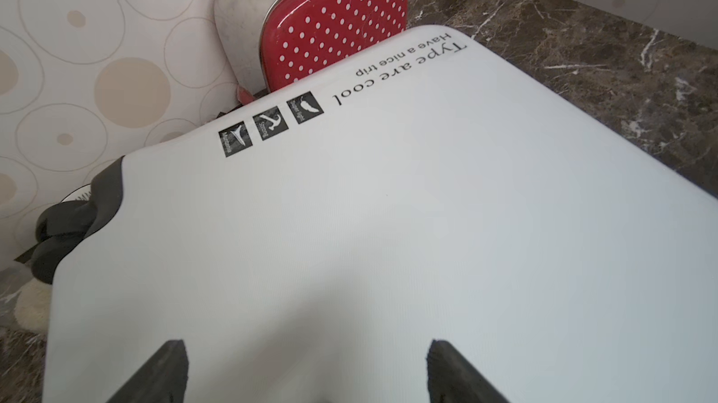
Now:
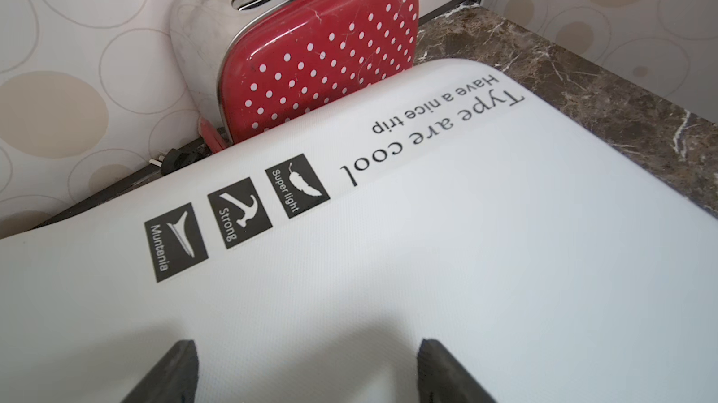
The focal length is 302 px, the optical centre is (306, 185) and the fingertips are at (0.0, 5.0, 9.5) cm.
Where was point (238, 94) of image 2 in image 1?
[274, 52]
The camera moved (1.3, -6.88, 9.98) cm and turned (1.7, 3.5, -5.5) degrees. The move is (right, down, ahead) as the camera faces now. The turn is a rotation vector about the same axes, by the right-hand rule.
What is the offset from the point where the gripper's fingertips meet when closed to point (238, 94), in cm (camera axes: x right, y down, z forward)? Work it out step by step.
Same point in image 1: (274, 52)
Lens distortion: small, but non-square pixels can throw off triangulation
Depth ~ 26.2 cm
Right of the camera ~ -6.0 cm
Down from the camera ~ -7.4 cm
From the fingertips = (right, down, depth) - fingertips = (-6.0, -7.4, 26.2) - (0.0, 5.0, 9.5) = (-6.0, -12.4, 16.7) cm
Between the fingers? no
